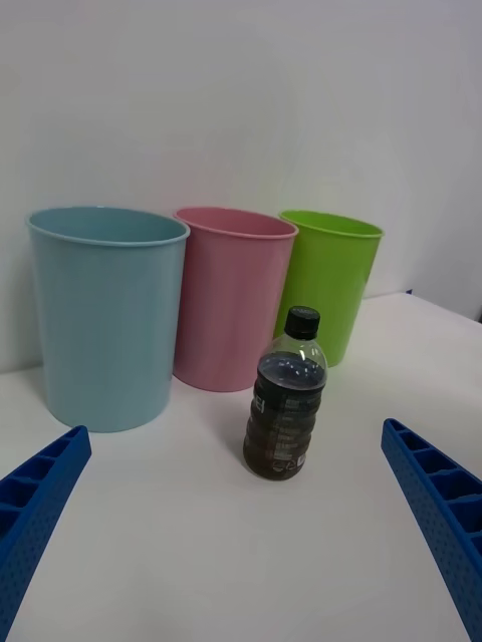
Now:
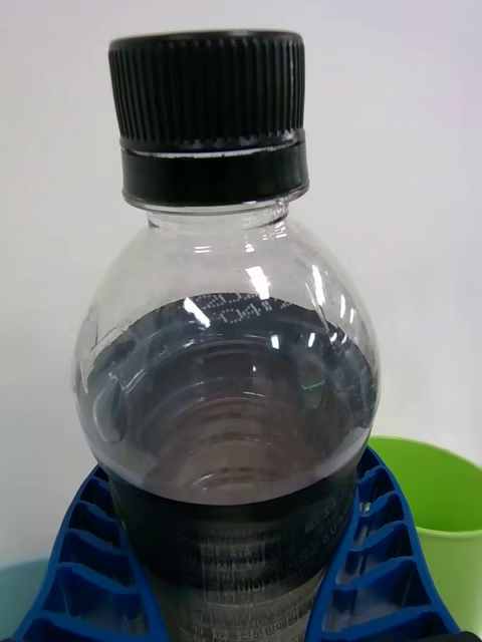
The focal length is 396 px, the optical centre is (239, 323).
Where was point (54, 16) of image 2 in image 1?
out of view
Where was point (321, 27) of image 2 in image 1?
out of view
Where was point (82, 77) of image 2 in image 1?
out of view
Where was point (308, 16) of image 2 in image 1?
out of view
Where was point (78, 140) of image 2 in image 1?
out of view
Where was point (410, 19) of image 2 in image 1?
out of view
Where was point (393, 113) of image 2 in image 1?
out of view
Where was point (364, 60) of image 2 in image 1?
out of view
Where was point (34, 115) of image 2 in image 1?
out of view
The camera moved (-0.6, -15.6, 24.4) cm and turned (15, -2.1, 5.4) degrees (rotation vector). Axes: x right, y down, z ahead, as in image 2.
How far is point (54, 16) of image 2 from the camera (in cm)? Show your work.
In image 1: out of view, so can't triangulate
Depth by eye: about 29.2 cm
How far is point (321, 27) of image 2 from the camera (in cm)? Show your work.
In image 1: out of view, so can't triangulate
Depth by eye: about 38.5 cm
